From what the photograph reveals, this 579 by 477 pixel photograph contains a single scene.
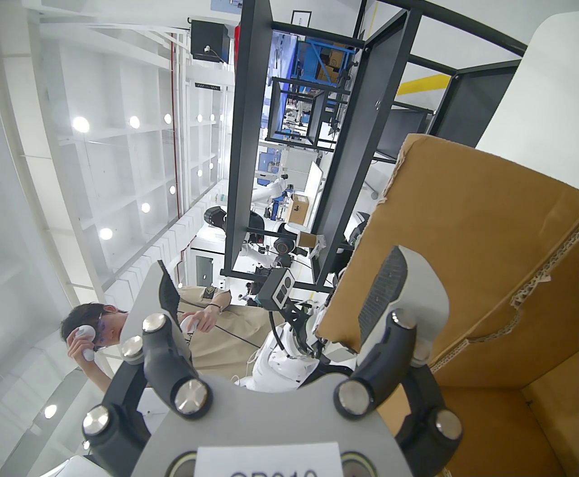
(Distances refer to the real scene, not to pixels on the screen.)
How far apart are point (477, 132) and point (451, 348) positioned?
27.81 inches

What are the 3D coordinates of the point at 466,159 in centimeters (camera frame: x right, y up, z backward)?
(13.3, 5.6, -15.1)

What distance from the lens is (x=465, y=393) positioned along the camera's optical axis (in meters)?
0.226

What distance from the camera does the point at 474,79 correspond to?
62.7cm

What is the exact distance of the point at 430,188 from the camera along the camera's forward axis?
0.168 meters

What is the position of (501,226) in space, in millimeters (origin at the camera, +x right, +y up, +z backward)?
(169, 8, -158)

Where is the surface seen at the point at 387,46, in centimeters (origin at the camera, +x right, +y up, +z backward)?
(25.5, 46.6, -49.6)

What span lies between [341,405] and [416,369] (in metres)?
0.035

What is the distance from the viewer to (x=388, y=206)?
0.187 meters

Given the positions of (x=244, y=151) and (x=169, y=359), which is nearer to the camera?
(x=169, y=359)

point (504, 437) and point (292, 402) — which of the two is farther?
point (504, 437)

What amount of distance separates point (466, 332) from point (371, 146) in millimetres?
439

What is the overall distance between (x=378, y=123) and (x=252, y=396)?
57.3 cm

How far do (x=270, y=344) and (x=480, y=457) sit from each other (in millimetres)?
342

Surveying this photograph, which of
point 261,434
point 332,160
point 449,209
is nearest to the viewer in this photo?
point 261,434

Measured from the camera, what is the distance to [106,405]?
0.197ft

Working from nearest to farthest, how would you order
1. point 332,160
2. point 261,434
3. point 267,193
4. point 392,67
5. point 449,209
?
1. point 261,434
2. point 449,209
3. point 392,67
4. point 332,160
5. point 267,193

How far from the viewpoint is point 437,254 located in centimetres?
18.4

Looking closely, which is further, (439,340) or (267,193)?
(267,193)

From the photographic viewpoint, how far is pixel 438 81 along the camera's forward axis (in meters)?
1.172

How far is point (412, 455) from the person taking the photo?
58 mm

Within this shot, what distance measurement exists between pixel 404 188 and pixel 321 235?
654 millimetres

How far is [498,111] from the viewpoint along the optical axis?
34.0 centimetres
